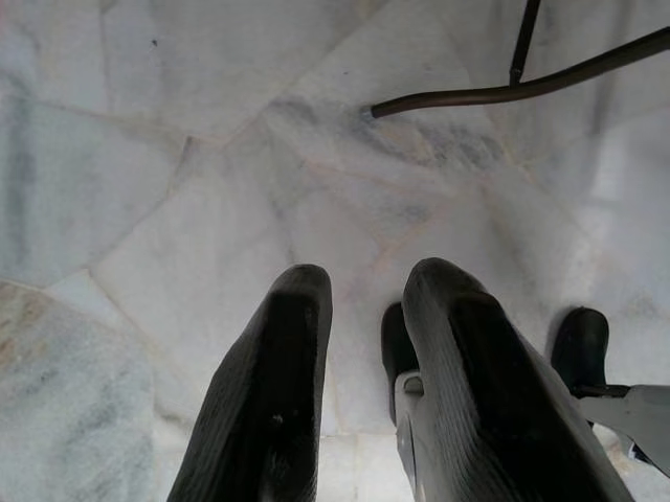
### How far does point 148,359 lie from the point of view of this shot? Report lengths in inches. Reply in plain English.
In this image, the depth of point 148,359 is roughly 25.6 inches.

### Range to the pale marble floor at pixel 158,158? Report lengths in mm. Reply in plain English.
The pale marble floor at pixel 158,158 lies at roughly 680 millimetres from the camera.

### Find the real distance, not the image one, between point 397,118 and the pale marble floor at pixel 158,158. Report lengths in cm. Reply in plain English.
Measured point to point, point 397,118 and the pale marble floor at pixel 158,158 are 38.8 centimetres apart.

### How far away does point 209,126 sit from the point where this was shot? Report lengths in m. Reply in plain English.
Point 209,126 lies at roughly 0.672 metres from the camera.

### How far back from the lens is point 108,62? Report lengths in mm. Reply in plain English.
Seen from the camera, point 108,62 lies at a depth of 671 millimetres.

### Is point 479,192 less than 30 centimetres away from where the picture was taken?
Nope

